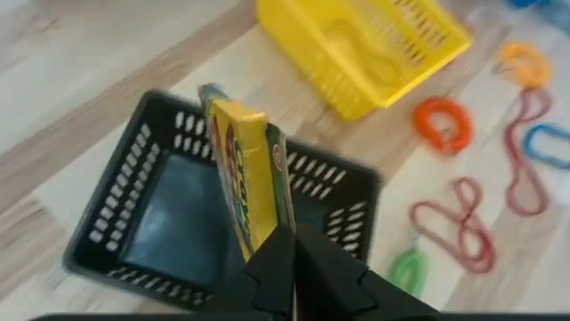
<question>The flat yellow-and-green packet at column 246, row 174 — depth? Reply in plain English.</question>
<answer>The camera sees the flat yellow-and-green packet at column 246, row 174 at a depth of 0.117 meters.</answer>
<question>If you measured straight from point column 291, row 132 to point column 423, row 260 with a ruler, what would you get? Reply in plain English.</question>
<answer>The distance separating point column 291, row 132 and point column 423, row 260 is roughly 0.142 meters.</answer>
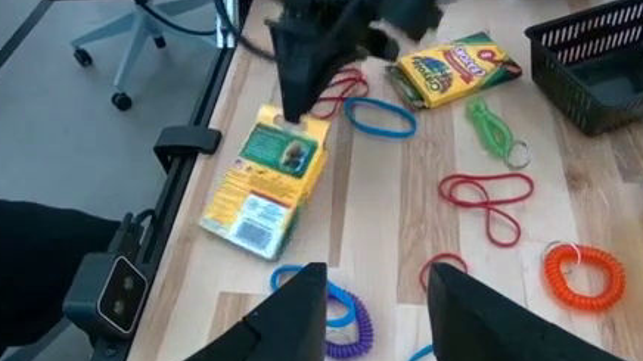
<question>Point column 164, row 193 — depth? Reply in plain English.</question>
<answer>The camera sees point column 164, row 193 at a depth of 0.425 meters.</answer>
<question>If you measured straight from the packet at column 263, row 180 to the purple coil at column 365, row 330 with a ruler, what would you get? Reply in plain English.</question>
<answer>The distance separating the packet at column 263, row 180 and the purple coil at column 365, row 330 is roughly 0.140 meters.</answer>
